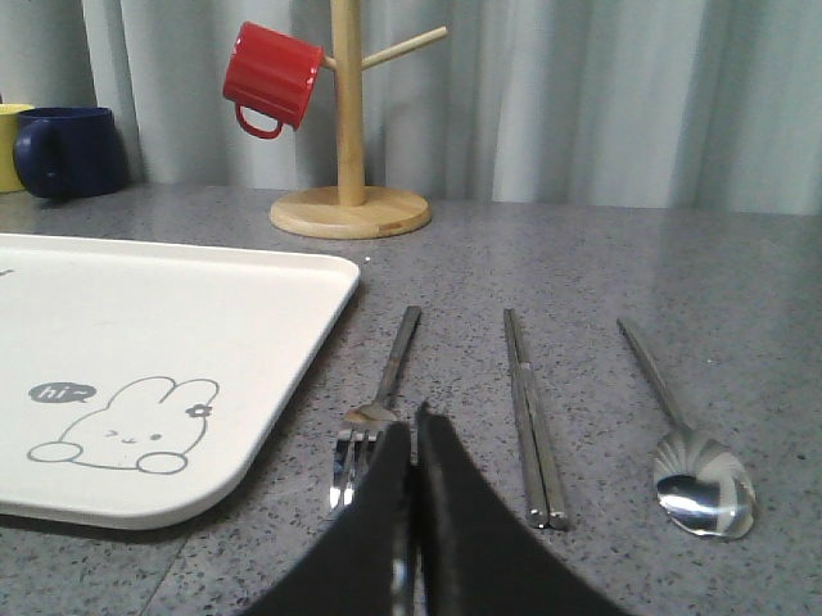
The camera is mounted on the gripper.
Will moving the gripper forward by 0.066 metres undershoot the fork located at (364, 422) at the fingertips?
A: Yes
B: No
A
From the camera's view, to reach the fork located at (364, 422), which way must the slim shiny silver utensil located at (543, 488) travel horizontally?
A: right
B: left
B
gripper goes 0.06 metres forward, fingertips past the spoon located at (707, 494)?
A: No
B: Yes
A
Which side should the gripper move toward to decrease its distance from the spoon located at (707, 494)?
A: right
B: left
A
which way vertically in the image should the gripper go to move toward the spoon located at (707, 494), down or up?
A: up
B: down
B
